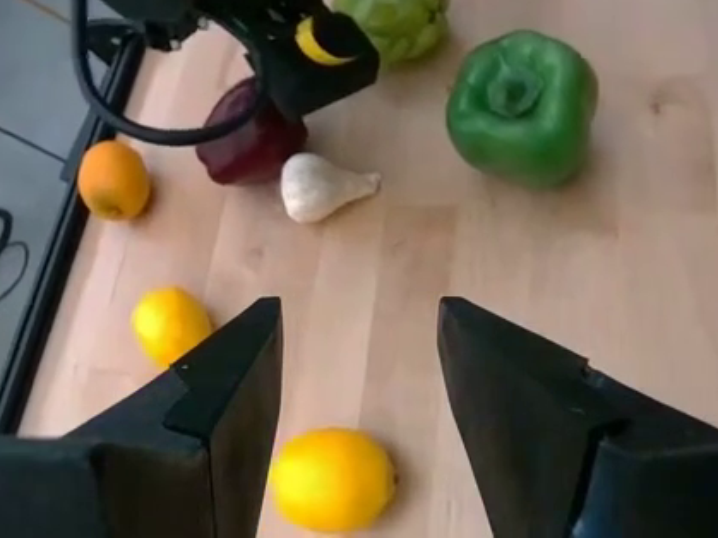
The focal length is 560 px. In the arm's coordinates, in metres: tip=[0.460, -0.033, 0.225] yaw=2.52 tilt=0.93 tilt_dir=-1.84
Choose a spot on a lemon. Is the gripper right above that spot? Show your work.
Lemon: at (333, 478)
Where the gripper would land: (514, 462)
Error right in the image ≈ -0.085 m
Error up in the image ≈ -0.008 m
Image right, in the arm's axes = (cos(yaw), sin(yaw)) = (cos(2.52), sin(2.52)) = (-0.813, 0.582)
Image up, in the arm's axes = (-sin(yaw), cos(yaw)) = (-0.582, -0.813)
Move = error right × image right + error up × image up = -0.085 × (-0.813, 0.582) + (-0.008) × (-0.582, -0.813) = (0.074, -0.043) m
Target = tip + move = (0.460, -0.033) + (0.074, -0.043) = (0.534, -0.076) m
Length of the move = √(0.074² + (-0.043)²) = 0.086 m
Lined up (within 0.02 m)? 0.086 ≥ 0.02, so no
